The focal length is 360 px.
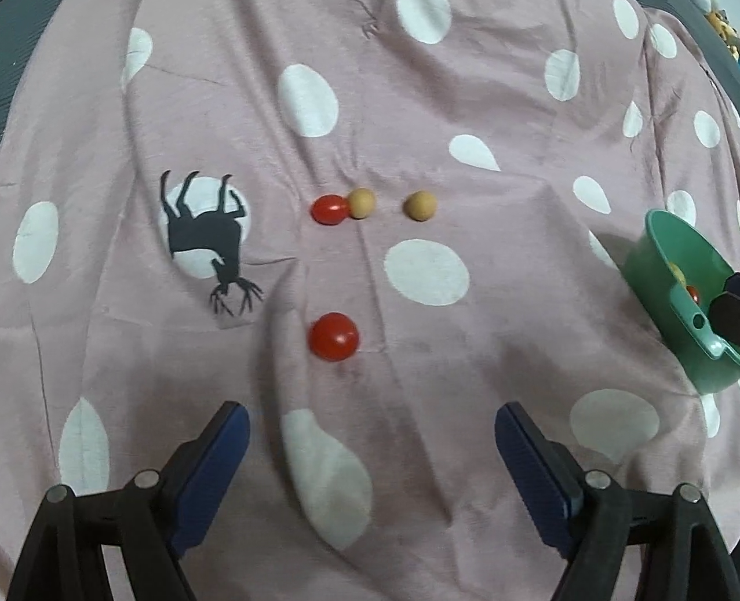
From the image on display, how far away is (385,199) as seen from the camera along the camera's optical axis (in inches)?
12.49

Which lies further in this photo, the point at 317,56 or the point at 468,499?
the point at 317,56

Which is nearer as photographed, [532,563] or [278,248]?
[532,563]

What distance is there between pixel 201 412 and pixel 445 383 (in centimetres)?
14.6

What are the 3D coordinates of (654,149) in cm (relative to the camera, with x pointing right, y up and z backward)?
(47.3, 25.9, -41.2)

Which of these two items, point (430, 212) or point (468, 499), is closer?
point (468, 499)

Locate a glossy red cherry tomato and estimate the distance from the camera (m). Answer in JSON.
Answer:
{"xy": [334, 337], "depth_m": 0.205}

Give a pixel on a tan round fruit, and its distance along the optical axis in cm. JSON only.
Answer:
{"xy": [361, 203], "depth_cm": 29.6}

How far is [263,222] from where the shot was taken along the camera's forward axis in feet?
0.739

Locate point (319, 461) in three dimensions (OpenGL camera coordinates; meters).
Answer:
(-0.024, -0.075, -0.152)

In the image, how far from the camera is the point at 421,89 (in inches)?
12.95

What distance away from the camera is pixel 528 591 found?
11.7 cm

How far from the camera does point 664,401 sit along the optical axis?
181 millimetres

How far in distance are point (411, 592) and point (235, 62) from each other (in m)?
0.377

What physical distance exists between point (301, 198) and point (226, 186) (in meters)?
0.082

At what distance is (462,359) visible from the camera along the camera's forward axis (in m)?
0.227

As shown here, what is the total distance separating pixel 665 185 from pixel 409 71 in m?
0.458

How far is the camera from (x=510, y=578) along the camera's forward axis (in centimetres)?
12.3

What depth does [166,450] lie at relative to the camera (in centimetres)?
15.6
